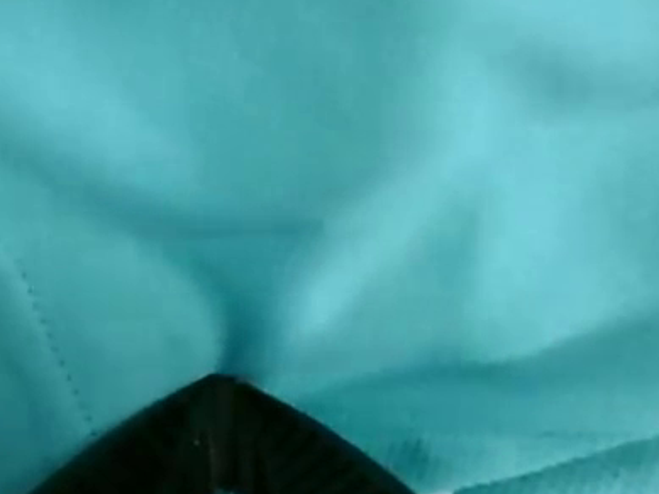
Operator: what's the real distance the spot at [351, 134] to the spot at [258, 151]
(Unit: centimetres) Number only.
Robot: 1.4
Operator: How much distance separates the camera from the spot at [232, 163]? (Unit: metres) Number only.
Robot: 0.114
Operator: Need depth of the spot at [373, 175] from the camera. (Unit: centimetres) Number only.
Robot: 11.7
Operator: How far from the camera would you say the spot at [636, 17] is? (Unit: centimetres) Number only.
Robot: 11.8
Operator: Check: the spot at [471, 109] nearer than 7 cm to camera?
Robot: no
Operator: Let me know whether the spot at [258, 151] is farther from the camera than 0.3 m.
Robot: no
